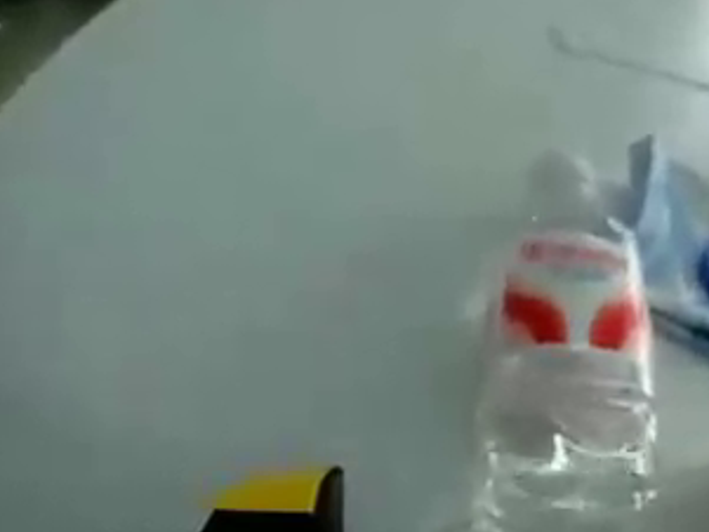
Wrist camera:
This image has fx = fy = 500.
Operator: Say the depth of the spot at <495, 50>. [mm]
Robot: 351 millimeters
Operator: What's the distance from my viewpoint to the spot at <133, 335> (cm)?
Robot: 19.6 centimeters
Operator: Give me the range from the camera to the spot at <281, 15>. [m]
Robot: 0.383 meters
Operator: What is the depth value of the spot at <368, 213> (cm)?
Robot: 23.7 centimeters
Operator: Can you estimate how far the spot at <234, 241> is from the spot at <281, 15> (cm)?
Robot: 25.0 centimeters
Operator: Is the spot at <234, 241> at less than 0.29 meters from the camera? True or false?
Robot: True
